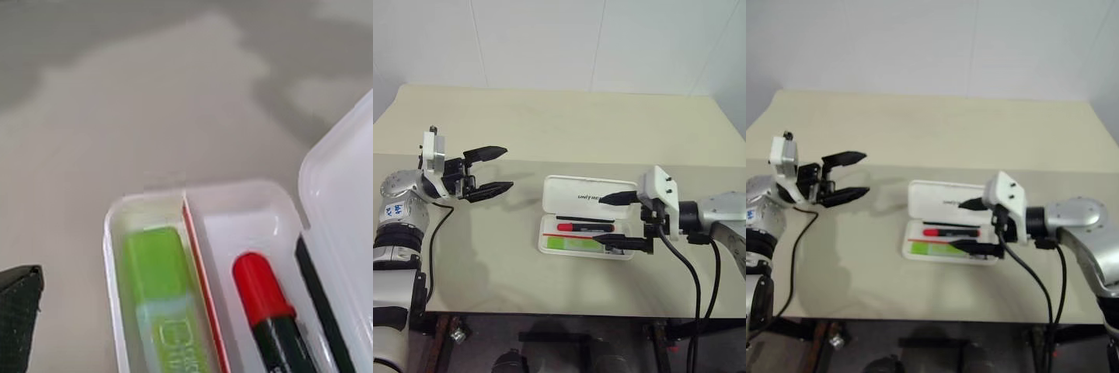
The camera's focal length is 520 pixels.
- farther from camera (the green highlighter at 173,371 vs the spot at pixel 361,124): the spot at pixel 361,124
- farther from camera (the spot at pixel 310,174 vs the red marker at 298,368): the spot at pixel 310,174
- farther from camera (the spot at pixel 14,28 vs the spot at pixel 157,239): the spot at pixel 14,28
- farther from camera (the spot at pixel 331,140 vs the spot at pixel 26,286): the spot at pixel 331,140
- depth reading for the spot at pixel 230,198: 0.25 m
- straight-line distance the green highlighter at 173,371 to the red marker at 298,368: 0.05 m
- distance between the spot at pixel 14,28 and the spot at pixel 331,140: 0.20 m
